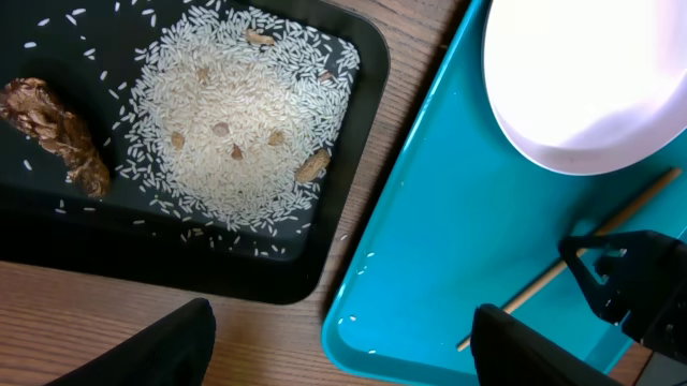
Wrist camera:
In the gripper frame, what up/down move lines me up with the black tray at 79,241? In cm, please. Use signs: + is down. +6.0
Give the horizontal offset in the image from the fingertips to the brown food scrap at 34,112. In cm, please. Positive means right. -16.9
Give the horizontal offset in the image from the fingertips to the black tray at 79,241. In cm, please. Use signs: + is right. -17.8
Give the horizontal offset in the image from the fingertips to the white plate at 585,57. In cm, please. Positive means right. +16.9
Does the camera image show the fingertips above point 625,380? yes
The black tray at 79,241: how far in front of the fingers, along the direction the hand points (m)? 0.124
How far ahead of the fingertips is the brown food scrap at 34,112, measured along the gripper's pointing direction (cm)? 11.8
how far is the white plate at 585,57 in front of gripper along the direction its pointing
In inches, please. 7.4
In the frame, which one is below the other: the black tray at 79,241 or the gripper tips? the gripper tips
